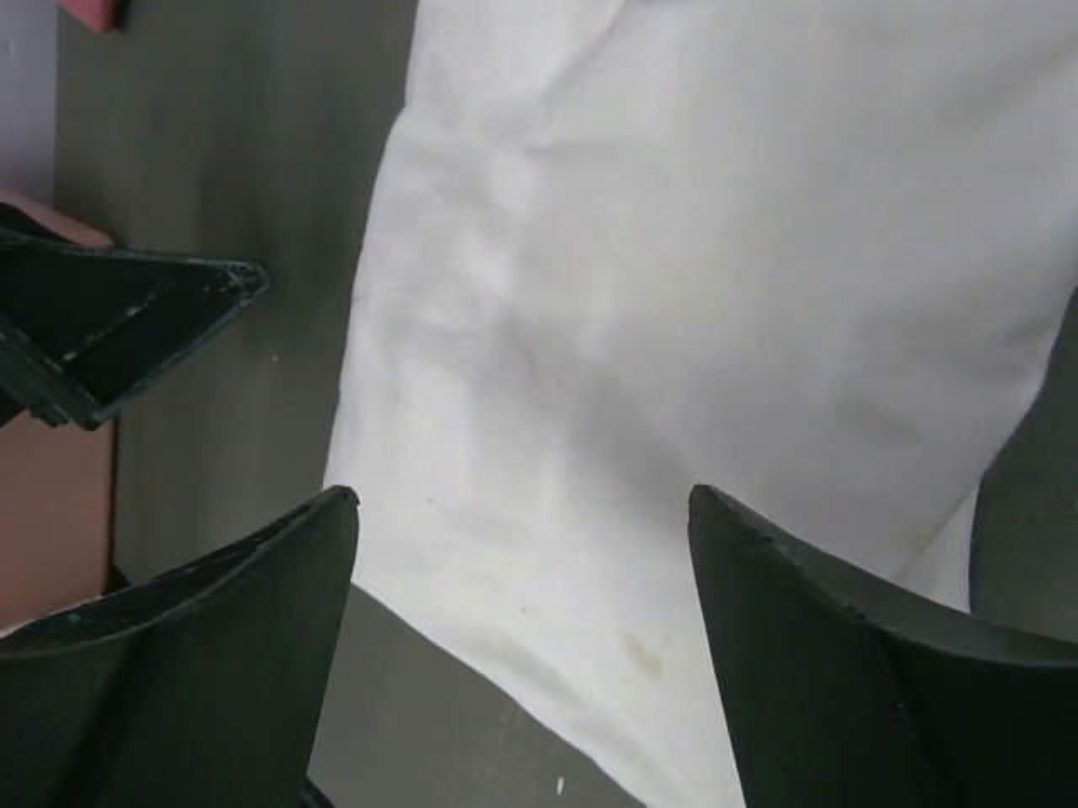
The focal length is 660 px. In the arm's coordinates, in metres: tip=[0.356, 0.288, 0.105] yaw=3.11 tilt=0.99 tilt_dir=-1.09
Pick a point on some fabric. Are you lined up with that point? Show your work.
Fabric: at (735, 244)
Spot straight below the gripper: (631, 472)
Gap right in the picture ≈ 0.028 m
Gap up in the picture ≈ 0.063 m
Picture right, in the arm's axes = (cos(yaw), sin(yaw)) = (cos(3.11), sin(3.11)) = (-1.000, 0.032)
Picture up, in the arm's axes = (-sin(yaw), cos(yaw)) = (-0.032, -1.000)
Move = gap right · picture right + gap up · picture up = 0.028 · (-1.000, 0.032) + 0.063 · (-0.032, -1.000) = (-0.030, -0.062) m
New position = tip + move = (0.356, 0.288) + (-0.030, -0.062) = (0.326, 0.226) m
Distance to move = √((-0.030)² + (-0.062)²) = 0.069 m
Lined up (within 0.02 m)? 0.069 ≥ 0.02, so no
